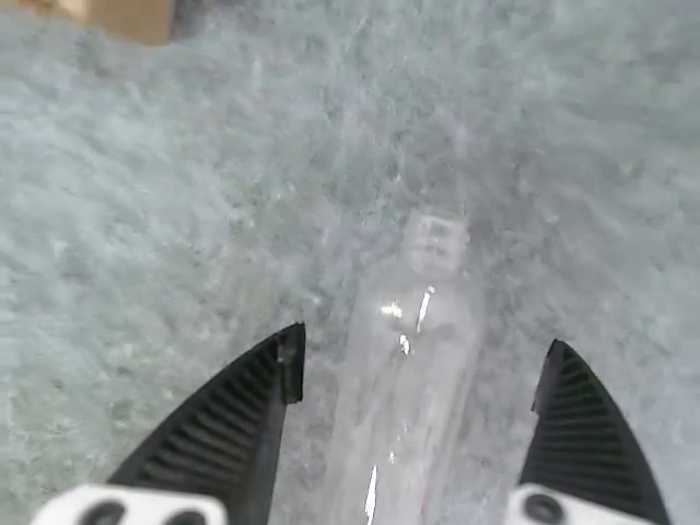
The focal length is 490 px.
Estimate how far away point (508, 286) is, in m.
0.182
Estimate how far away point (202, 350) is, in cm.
18.5
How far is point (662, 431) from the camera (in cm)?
20.7
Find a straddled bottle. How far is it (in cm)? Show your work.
Location: (411, 361)
Opposite edges: (345, 361), (469, 382)
Span in pixels = sqrt((469 - 345)^2 + (382 - 361)^2) = 126 px
Physical span ≈ 5.0 cm
Depth = focal length * physical span / span in pixels = 490 * 5.0 / 126 = 19.4 cm
